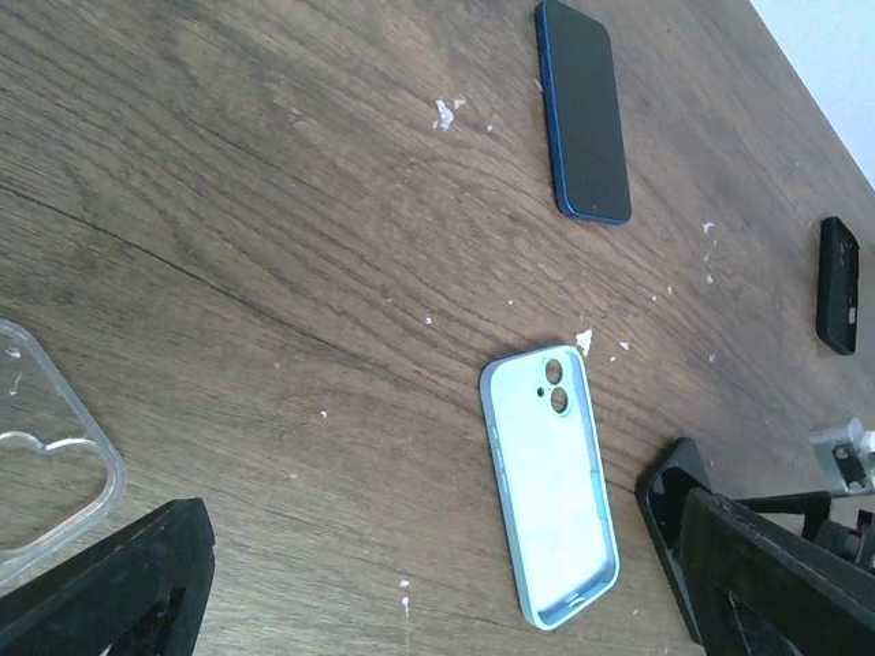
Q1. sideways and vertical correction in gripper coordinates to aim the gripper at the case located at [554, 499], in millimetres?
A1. 65 right / 151 down

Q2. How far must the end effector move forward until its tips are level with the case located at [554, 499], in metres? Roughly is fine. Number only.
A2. 0.17

